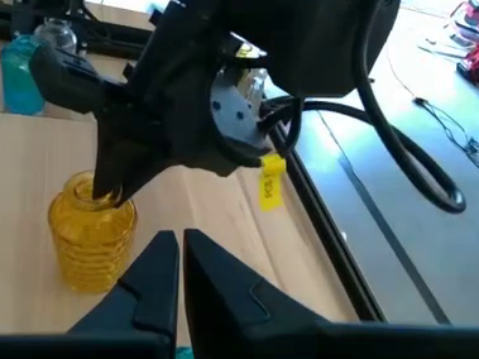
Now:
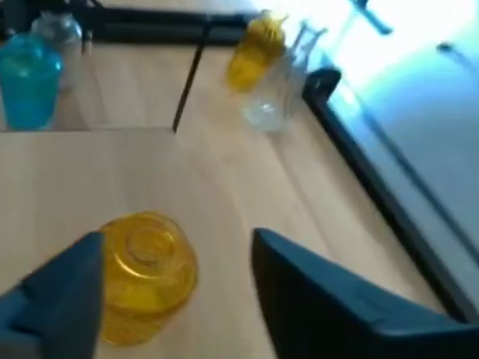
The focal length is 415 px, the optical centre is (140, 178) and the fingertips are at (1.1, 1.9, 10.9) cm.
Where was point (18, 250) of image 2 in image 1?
[4, 208]
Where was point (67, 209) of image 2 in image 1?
[48, 178]
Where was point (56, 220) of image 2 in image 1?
[38, 187]
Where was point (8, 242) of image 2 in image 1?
out of view
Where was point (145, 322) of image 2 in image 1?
[95, 263]
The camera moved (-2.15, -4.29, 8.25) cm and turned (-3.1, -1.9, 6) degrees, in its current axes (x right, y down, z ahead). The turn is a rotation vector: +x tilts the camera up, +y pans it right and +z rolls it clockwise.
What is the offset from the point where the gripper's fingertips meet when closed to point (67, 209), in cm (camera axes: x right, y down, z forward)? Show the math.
Same point in image 1: (48, 178)
Lens distortion: small
Corrected for the turn = (48, 178) rotated by (3.1, 1.9, -6) degrees = (62, 164)
Parallax in y = 164 - 209 = -45 px
Pixels from centre = 164 - 178 = -14 px
Depth = (focal length * move down - pixels from centre * move ahead) / parallax = (415 * (-4.29) - (-14) * 8.25) / (-45) = (-1780.35 - (-115.5)) / (-45) = -1664.85 / (-45) = 37.0 cm
Right of the camera = (x - centre x) * depth / focal length = (67 - 140) * 37.0 / 415 = -6.5 cm
Down from the camera = (y - centre y) * depth / focal length = (209 - 178) * 37.0 / 415 = 2.8 cm
From the fingertips = (right, down, depth) - fingertips = (-6.5, 2.8, 37.0) - (1.1, 1.9, 10.9) = (-7.6, 0.9, 26.1) cm
Between the fingers? no
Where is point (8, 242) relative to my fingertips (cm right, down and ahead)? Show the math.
Same point in image 1: out of view, so can't triangulate
Depth by eye ~ 33.6 cm
Right of the camera = (x - centre x) * depth / focal length = (8 - 140) * 33.6 / 415 = -10.7 cm
Down from the camera = (y - centre y) * depth / focal length = (242 - 178) * 33.6 / 415 = 5.2 cm
From the fingertips = (right, down, depth) - fingertips = (-10.7, 5.2, 33.6) - (1.1, 1.9, 10.9) = (-11.8, 3.3, 22.7) cm
Between the fingers? no
